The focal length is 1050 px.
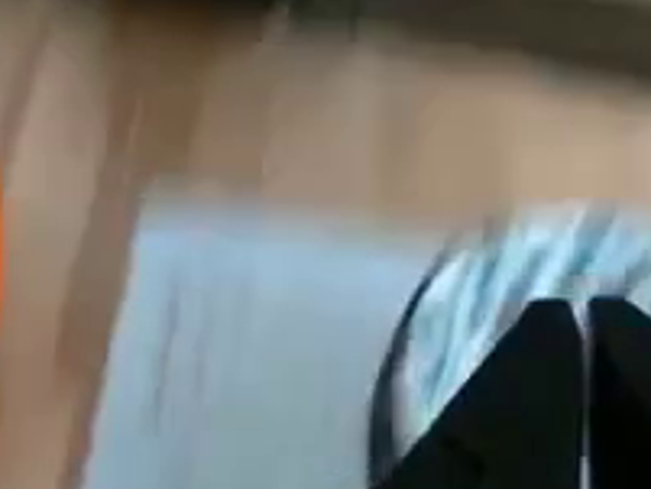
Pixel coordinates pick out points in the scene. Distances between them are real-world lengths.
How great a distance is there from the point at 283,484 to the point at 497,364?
163 millimetres

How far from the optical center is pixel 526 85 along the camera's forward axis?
0.546 meters

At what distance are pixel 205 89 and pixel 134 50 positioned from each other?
3.7 cm

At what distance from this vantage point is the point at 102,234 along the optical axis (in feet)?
1.433

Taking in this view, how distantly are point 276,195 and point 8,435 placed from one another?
14.7 centimetres

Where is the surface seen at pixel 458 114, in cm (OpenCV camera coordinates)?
(6.7, -6.5, 52.1)

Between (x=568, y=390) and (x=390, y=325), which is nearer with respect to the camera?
(x=568, y=390)

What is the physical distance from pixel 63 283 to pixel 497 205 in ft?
0.643

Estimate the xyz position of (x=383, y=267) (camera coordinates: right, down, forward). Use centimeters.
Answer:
(1.6, 0.6, 28.2)

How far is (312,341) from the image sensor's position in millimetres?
264

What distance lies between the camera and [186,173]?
46.2 centimetres

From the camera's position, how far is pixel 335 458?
0.816ft

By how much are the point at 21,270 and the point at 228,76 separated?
137mm

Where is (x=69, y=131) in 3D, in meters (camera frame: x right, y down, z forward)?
(-0.105, -0.049, 0.462)

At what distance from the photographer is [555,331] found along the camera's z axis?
3.72 inches

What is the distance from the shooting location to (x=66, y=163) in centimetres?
45.2

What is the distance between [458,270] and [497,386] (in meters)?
0.123

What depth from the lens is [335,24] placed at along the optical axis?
53.6 centimetres

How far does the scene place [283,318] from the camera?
0.876 ft
